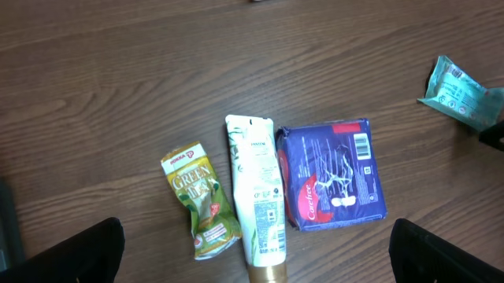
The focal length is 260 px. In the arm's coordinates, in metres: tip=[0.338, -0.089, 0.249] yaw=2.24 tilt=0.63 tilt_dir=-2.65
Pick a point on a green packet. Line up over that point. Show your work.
Green packet: at (191, 176)
Going straight down, the gripper lands at: (228, 199)
Offset right in the image ≈ -0.044 m
Offset up in the image ≈ 0.027 m
Image right, in the arm's axes = (cos(yaw), sin(yaw)) = (cos(2.24), sin(2.24)) = (-0.620, 0.784)
Image up, in the arm's axes = (-sin(yaw), cos(yaw)) = (-0.784, -0.620)
Move = offset right · image right + offset up · image up = -0.044 · (-0.620, 0.784) + 0.027 · (-0.784, -0.620) = (0.006, -0.051) m
New position = tip + move = (0.338, -0.089) + (0.006, -0.051) = (0.344, -0.140) m
Length of the move = √(0.006² + (-0.051)²) = 0.051 m
Lined up already (within 0.02 m)? 0.051 ≥ 0.02, so no
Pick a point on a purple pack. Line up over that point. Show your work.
Purple pack: at (335, 200)
Going straight down, the gripper lands at: (228, 199)
Offset right in the image ≈ 0.127 m
Offset up in the image ≈ 0.000 m
Image right, in the arm's axes = (cos(yaw), sin(yaw)) = (cos(2.24), sin(2.24)) = (-0.620, 0.784)
Image up, in the arm's axes = (-sin(yaw), cos(yaw)) = (-0.784, -0.620)
Move = offset right · image right + offset up · image up = 0.127 · (-0.620, 0.784) + 0.000 · (-0.784, -0.620) = (-0.079, 0.100) m
New position = tip + move = (0.338, -0.089) + (-0.079, 0.100) = (0.259, 0.011) m
Length of the move = √((-0.079)² + 0.100²) = 0.127 m
Lined up already (within 0.02 m)? 0.127 ≥ 0.02, so no
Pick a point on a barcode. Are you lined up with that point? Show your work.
Barcode: at (363, 148)
Going straight down, the gripper lands at: (228, 199)
Offset right in the image ≈ 0.167 m
Offset up in the image ≈ 0.063 m
Image right, in the arm's axes = (cos(yaw), sin(yaw)) = (cos(2.24), sin(2.24)) = (-0.620, 0.784)
Image up, in the arm's axes = (-sin(yaw), cos(yaw)) = (-0.784, -0.620)
Move = offset right · image right + offset up · image up = 0.167 · (-0.620, 0.784) + 0.063 · (-0.784, -0.620) = (-0.153, 0.092) m
New position = tip + move = (0.338, -0.089) + (-0.153, 0.092) = (0.185, 0.003) m
Length of the move = √((-0.153)² + 0.092²) = 0.179 m
Lined up (within 0.02 m)? 0.179 ≥ 0.02, so no
